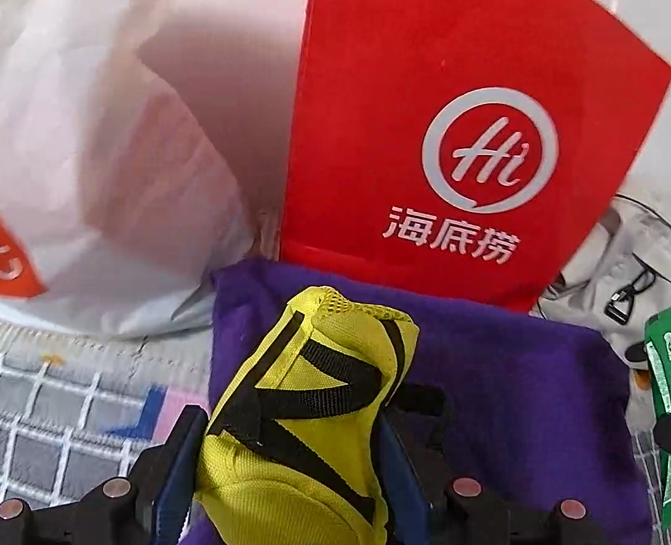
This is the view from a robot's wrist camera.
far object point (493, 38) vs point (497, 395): point (497, 395)
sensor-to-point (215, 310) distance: 8.9 in
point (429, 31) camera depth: 6.0 in
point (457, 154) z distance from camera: 7.9 in
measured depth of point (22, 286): 5.8 in
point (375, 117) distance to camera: 7.5 in
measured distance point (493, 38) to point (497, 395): 9.7 in
